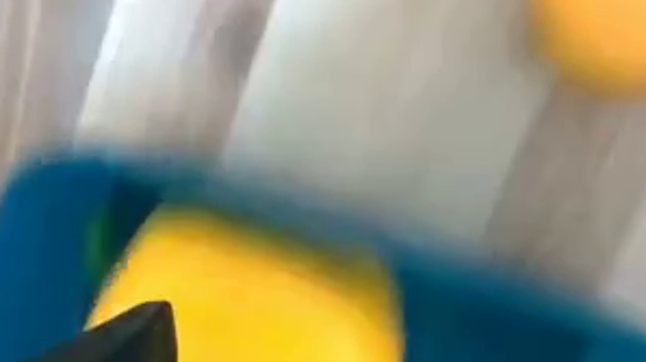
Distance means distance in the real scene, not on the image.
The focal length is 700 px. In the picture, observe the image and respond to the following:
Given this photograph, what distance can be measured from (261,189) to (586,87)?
0.108m

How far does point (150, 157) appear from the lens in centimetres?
22.1

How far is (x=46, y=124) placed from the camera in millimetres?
219

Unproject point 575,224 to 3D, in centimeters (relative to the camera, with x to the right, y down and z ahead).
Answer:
(8.4, 1.4, 22.9)

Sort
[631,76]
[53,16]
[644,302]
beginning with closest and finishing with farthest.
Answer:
[631,76]
[53,16]
[644,302]

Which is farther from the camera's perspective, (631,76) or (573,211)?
(573,211)

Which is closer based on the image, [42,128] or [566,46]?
[566,46]

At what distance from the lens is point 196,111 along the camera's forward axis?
0.719 feet

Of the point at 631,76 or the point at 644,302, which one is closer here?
the point at 631,76

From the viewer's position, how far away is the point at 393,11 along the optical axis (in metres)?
0.215

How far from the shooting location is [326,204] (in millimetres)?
225

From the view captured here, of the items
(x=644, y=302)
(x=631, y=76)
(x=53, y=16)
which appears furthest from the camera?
(x=644, y=302)

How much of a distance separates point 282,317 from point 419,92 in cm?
9.3

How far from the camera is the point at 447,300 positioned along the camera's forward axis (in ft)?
0.756

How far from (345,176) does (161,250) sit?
0.081 meters

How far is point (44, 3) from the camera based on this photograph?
21.2 cm

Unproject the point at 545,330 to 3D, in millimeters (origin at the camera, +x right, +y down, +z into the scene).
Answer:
(76, 51, 233)

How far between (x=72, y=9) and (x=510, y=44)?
0.434 ft

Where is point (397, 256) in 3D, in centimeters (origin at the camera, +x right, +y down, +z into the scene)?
(2.5, 2.5, 22.8)

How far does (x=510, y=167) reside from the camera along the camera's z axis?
0.737ft

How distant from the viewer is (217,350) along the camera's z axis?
15.6cm

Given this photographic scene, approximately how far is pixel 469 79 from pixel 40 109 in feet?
0.432

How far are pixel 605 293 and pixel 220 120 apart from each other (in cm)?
14.1
